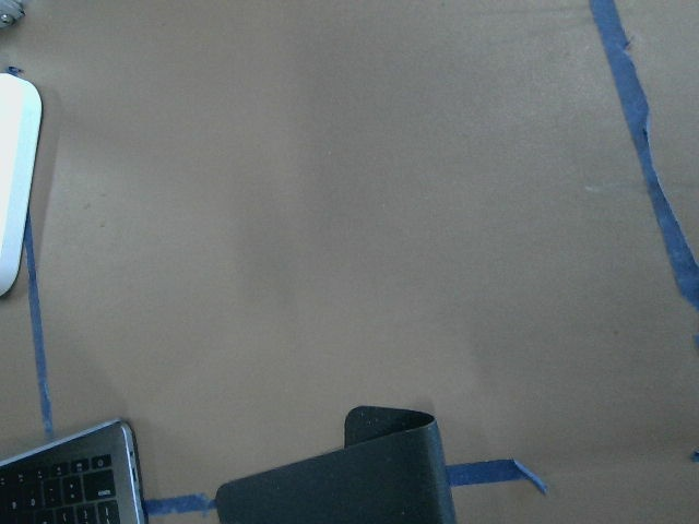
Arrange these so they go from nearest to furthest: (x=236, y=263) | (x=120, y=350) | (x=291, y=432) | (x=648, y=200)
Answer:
(x=648, y=200)
(x=291, y=432)
(x=236, y=263)
(x=120, y=350)

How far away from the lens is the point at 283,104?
0.30m

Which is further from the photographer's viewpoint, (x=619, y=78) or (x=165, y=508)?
(x=165, y=508)

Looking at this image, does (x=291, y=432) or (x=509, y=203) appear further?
(x=291, y=432)

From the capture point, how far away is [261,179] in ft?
1.00

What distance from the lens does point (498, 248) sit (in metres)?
0.25

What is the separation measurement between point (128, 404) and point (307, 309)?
143 mm

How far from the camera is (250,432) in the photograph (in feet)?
0.96

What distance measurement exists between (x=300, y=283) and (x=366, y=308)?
0.04 m

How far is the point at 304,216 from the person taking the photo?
29.1cm

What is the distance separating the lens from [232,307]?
30.4 centimetres

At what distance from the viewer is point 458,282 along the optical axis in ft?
0.83

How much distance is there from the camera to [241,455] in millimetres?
292

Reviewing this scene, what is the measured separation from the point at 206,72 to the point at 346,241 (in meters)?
0.15

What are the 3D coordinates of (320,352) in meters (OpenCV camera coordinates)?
(-0.017, 0.051, 0.279)

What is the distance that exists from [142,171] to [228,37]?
105 mm

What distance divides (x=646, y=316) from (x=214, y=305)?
9.07 inches

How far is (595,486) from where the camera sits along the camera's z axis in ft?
0.73

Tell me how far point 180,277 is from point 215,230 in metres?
0.04

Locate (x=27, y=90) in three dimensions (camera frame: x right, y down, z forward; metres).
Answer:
(-0.243, -0.128, 0.378)

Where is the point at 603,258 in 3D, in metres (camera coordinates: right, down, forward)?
(0.115, -0.001, 0.230)

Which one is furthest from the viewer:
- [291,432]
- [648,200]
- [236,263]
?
[236,263]

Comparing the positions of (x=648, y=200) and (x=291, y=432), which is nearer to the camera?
(x=648, y=200)
